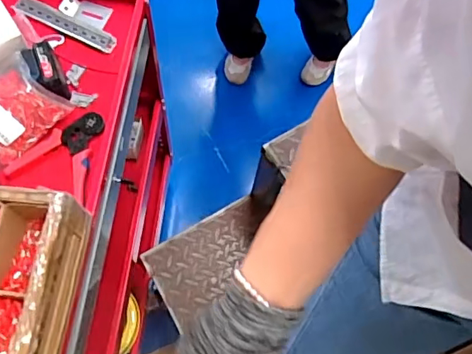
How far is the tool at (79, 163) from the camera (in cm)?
82.3
